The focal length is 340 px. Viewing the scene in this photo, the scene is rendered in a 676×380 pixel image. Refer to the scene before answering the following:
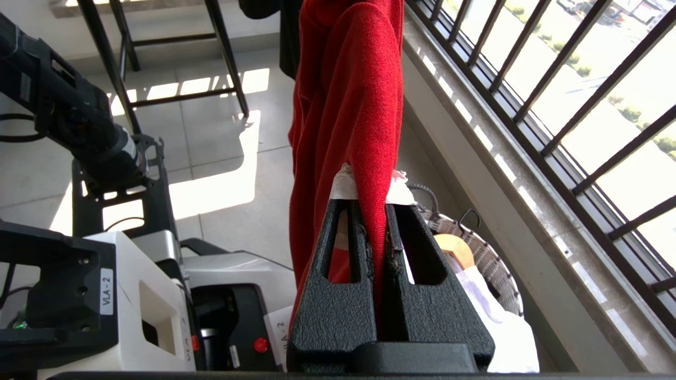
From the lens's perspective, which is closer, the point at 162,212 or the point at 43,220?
the point at 162,212

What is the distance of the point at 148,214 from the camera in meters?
0.615

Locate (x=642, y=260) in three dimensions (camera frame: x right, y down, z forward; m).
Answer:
(0.678, 0.158, 0.755)

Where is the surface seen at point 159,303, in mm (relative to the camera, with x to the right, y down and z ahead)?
(-226, 142, 424)

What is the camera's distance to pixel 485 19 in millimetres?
1035

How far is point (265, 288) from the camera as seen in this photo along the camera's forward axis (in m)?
0.744

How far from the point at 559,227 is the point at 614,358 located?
30.4cm

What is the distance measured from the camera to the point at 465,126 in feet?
3.423

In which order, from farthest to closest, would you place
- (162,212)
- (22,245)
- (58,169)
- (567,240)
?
(58,169)
(567,240)
(162,212)
(22,245)

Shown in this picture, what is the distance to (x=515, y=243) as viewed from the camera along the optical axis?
3.173 ft

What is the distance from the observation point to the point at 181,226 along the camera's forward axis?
1.101m

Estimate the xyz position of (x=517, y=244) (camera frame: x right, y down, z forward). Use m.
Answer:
(0.503, 0.153, 0.960)

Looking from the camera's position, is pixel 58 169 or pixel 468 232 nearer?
pixel 468 232

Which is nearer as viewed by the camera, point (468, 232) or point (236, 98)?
point (468, 232)

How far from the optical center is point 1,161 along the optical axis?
1139 mm

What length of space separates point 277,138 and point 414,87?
55.4 cm

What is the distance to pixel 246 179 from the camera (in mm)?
1207

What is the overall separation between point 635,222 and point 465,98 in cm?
57.1

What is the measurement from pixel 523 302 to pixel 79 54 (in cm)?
181.3

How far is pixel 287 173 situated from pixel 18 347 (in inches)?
40.48

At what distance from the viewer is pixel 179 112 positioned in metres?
1.366

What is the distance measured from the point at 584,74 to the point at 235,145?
1.092m

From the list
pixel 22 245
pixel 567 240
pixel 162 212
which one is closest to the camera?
pixel 22 245
